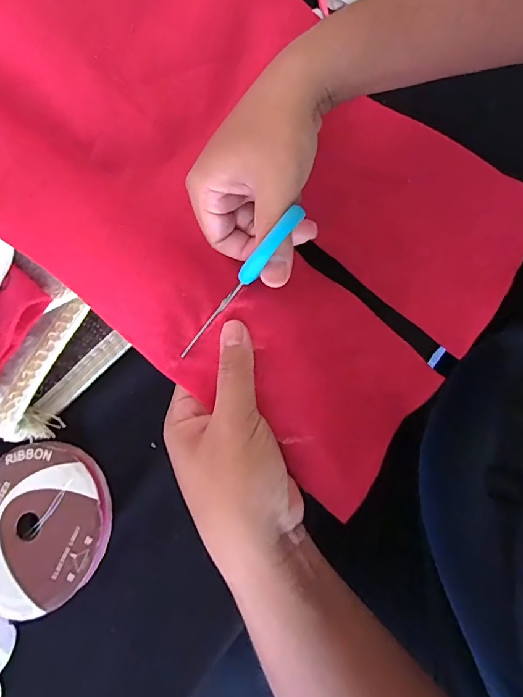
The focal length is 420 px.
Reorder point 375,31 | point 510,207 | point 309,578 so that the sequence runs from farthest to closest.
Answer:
point 510,207 → point 309,578 → point 375,31

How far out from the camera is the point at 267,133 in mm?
217

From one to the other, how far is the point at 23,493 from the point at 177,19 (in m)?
0.381

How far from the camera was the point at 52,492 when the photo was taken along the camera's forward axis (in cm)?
30.2

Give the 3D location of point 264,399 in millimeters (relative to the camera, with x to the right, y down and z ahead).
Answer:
(0, 26, 275)

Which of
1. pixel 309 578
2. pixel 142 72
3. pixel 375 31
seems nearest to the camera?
pixel 375 31

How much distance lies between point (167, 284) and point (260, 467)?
0.121 meters

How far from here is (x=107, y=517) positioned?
307 millimetres

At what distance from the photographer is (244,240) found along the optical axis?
0.273 meters

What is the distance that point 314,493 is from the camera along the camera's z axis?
0.936ft

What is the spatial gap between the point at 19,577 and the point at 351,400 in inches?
9.52

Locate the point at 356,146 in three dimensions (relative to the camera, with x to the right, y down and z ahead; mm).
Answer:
(80, -176, 338)

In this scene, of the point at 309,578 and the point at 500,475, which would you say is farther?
the point at 500,475

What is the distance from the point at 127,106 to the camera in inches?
11.59

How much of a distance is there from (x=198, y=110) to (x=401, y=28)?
0.164 m

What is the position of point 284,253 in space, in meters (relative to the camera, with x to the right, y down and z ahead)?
(0.012, -0.057, 0.236)

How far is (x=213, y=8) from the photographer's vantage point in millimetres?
295

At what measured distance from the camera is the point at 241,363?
261 mm

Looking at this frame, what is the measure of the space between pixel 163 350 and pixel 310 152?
151 millimetres

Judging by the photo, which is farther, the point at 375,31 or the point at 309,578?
the point at 309,578

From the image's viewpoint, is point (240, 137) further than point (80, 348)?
No

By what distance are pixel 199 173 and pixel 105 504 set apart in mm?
225

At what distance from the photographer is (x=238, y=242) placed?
272mm
